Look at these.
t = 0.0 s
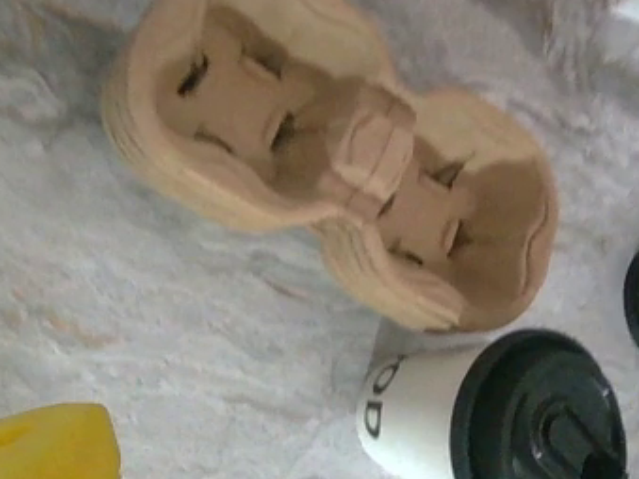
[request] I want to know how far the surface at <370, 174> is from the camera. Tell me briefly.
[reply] I'd estimate 12.5 inches.
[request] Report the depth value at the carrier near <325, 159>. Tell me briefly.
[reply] Estimated at 12.6 inches.
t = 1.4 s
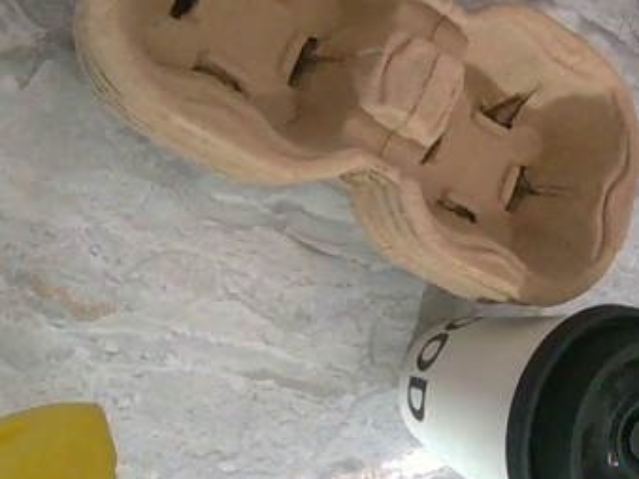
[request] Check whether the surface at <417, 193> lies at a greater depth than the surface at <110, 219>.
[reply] No
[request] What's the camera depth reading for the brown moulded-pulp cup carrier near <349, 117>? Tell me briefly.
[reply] The depth is 9.9 inches.
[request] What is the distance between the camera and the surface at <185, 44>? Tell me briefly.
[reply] Close to 10.3 inches.
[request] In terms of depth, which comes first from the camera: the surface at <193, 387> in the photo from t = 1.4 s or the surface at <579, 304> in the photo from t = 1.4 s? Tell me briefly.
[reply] the surface at <193, 387> in the photo from t = 1.4 s
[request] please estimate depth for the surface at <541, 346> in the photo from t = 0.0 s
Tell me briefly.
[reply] The surface at <541, 346> in the photo from t = 0.0 s sits about 12.4 inches away.
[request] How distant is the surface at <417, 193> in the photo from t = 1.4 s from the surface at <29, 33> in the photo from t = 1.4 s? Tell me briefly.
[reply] About 6.1 inches, straight-line.
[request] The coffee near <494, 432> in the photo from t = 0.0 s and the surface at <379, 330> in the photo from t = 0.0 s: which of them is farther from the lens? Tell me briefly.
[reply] The surface at <379, 330> in the photo from t = 0.0 s is farther.
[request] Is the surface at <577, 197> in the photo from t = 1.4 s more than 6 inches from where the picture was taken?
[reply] Yes
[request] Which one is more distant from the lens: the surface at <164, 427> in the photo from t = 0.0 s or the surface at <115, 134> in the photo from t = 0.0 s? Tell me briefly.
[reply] The surface at <164, 427> in the photo from t = 0.0 s is the more distant one.
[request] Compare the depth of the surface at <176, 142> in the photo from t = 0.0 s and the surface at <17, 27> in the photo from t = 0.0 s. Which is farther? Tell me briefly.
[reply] The surface at <17, 27> in the photo from t = 0.0 s is further.
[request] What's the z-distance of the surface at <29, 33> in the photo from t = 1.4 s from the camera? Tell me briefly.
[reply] Estimated at 11.2 inches.
